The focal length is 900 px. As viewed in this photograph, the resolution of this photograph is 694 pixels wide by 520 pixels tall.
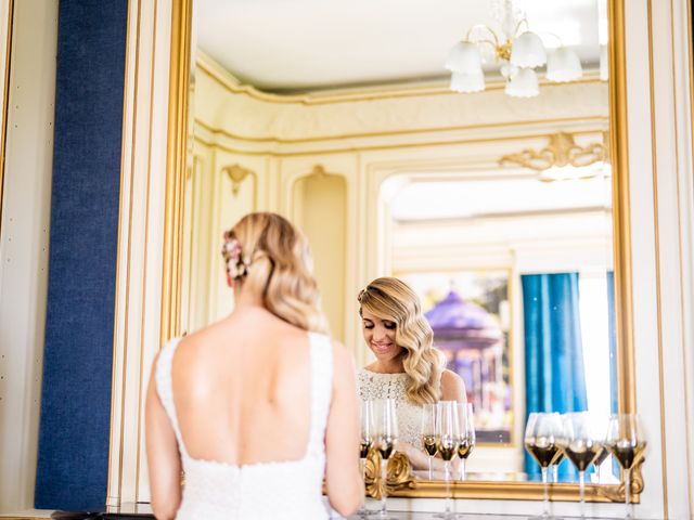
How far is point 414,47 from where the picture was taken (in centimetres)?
308

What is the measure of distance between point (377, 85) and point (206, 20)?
64 cm

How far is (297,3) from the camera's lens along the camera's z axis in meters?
3.14

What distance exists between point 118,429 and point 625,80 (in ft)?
6.37

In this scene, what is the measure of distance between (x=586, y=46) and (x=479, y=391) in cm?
112

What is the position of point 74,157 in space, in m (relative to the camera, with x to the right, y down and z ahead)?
(-0.95, -0.36, 3.13)

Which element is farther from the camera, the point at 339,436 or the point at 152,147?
the point at 152,147

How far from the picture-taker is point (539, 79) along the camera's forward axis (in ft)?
9.59

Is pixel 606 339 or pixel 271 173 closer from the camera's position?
pixel 606 339

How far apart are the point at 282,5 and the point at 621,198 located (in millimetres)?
1361

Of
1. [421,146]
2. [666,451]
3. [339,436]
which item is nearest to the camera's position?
[339,436]

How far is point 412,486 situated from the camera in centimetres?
266

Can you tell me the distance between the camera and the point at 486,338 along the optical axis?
2.75m

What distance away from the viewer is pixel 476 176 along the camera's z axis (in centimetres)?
296

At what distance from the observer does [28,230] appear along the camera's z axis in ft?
10.2

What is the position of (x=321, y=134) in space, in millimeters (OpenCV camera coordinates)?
(-90, -440, 3145)

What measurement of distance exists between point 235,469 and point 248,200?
1269 mm

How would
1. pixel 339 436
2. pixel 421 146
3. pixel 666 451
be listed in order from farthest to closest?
1. pixel 421 146
2. pixel 666 451
3. pixel 339 436

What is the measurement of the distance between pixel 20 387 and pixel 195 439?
126 cm

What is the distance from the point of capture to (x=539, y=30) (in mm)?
2926

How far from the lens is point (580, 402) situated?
262 cm

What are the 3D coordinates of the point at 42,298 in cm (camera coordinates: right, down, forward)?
(-105, 13, 309)

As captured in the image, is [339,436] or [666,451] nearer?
[339,436]
